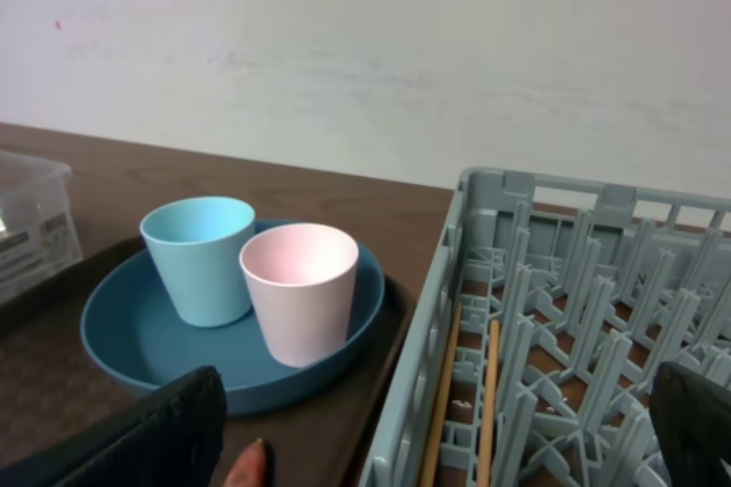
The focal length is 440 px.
> Which way should I slide the crop box to centre the blue plate at (x=144, y=345), left or right?
[a] right
[b] left
b
> If someone blew on the brown tray at (x=60, y=394) from the side facing away from the middle of the photo, which way would it drift in the image, left or right?
[a] left
[b] right
b
